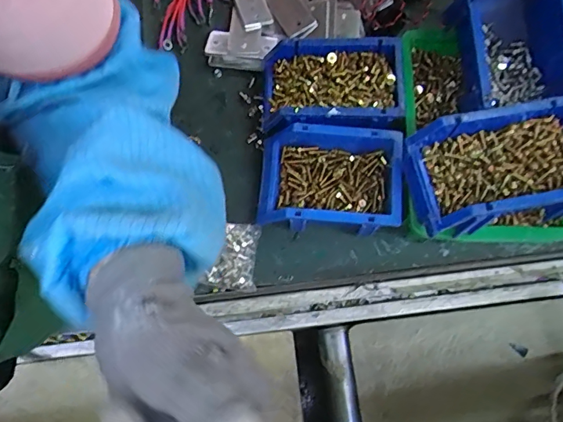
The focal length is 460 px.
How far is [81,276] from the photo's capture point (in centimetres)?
25.6

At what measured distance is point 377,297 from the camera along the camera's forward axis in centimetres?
54.6

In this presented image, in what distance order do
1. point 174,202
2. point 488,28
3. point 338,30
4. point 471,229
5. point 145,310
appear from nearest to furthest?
1. point 145,310
2. point 174,202
3. point 471,229
4. point 488,28
5. point 338,30

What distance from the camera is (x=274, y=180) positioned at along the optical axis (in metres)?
0.523

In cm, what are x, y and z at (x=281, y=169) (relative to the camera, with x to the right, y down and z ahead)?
(0.0, -4.8, 53.4)

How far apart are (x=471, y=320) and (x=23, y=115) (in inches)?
19.36

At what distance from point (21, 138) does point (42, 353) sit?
0.348 m

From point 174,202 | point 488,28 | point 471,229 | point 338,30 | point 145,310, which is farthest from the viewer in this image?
point 338,30

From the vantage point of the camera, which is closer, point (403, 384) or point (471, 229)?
point (471, 229)

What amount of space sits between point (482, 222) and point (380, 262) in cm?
13.9

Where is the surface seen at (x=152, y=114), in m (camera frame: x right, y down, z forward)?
(-0.078, -0.059, 0.280)

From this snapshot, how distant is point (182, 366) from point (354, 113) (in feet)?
1.221

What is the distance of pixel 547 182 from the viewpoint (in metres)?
0.440

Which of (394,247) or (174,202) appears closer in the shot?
(174,202)

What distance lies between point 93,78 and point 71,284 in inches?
4.77

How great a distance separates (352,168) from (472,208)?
0.158 meters

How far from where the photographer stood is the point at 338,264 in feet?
1.751

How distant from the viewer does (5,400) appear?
51.3cm

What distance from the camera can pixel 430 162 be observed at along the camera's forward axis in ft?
1.507

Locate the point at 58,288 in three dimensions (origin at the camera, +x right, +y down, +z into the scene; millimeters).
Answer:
(-123, 43, 254)

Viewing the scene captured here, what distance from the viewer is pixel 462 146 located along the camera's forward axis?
1.490 ft

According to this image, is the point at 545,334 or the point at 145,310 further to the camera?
the point at 545,334

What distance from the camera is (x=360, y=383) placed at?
51.8 cm
